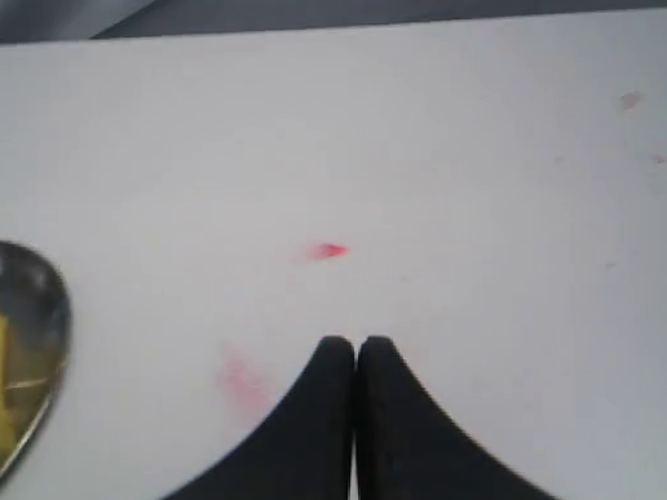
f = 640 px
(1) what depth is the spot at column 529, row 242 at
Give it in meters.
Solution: I'd say 0.405 m.
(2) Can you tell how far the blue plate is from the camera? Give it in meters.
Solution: I don't see the blue plate anywhere in the frame.
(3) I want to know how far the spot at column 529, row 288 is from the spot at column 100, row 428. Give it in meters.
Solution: Just about 0.260 m.
